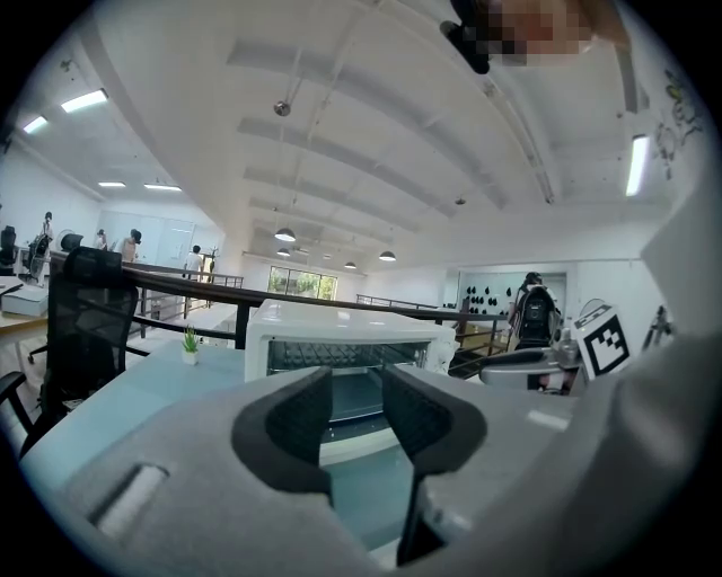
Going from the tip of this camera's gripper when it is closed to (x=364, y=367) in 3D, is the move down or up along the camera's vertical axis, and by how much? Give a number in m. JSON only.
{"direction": "down", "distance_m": 0.210}

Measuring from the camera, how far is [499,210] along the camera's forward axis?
11.322 ft

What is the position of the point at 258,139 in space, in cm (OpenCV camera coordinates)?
(-189.7, -274.2, 231.9)

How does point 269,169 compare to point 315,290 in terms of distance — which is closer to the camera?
point 269,169

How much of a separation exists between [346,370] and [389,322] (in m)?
0.250

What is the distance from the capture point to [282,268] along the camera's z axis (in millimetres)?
5571

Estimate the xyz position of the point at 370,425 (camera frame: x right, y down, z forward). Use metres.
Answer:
(0.023, 0.312, 0.315)

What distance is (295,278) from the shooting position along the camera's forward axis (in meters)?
5.646

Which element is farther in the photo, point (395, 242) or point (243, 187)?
point (395, 242)

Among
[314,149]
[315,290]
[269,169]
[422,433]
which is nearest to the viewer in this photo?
[422,433]

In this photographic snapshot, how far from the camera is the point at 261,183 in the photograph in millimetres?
3490

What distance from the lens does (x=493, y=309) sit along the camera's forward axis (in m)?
4.900

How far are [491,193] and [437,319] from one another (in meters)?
3.744

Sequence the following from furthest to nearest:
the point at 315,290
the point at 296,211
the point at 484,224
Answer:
1. the point at 315,290
2. the point at 296,211
3. the point at 484,224

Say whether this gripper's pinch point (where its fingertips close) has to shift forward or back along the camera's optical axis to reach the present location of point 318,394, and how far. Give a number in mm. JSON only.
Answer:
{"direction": "back", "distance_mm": 20}

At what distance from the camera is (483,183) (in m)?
2.811

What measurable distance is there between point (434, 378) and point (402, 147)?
3628 millimetres

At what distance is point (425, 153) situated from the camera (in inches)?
102.05

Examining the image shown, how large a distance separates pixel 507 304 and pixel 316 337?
21.496 ft

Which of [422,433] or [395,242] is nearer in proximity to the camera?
[422,433]

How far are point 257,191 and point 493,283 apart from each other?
779.3 cm

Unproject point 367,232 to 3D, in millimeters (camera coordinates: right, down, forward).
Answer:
(235, -1788, 5650)

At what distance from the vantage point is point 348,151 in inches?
111.71

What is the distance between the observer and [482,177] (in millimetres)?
2707

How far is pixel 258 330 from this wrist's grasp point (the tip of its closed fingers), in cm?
15.9

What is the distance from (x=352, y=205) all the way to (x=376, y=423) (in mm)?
4729

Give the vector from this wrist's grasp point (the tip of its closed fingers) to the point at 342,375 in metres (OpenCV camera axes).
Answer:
(-0.061, 0.216, 0.358)
